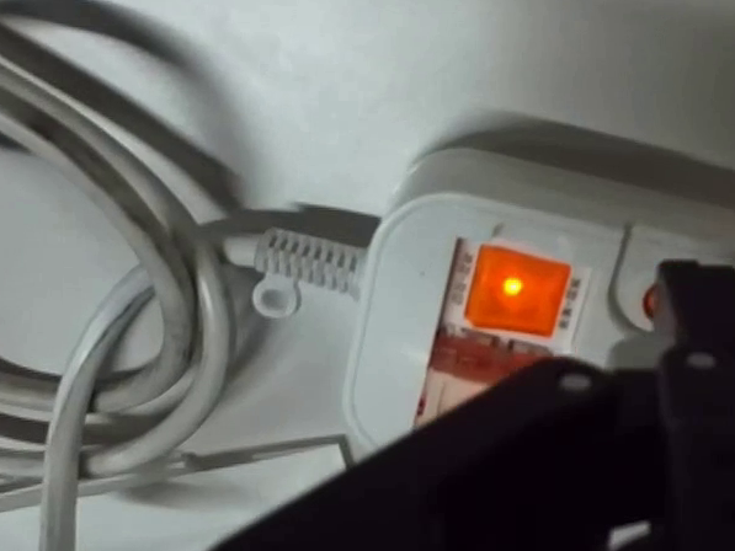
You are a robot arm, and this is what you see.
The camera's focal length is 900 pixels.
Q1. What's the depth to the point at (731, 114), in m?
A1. 0.216 metres

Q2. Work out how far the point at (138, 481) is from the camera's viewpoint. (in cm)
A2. 28.7 centimetres

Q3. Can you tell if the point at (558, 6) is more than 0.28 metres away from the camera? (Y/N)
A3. N

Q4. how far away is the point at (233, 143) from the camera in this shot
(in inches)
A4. 9.7 inches

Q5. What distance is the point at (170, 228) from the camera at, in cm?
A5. 23.2 centimetres

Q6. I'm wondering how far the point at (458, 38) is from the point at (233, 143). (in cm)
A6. 6.6 centimetres

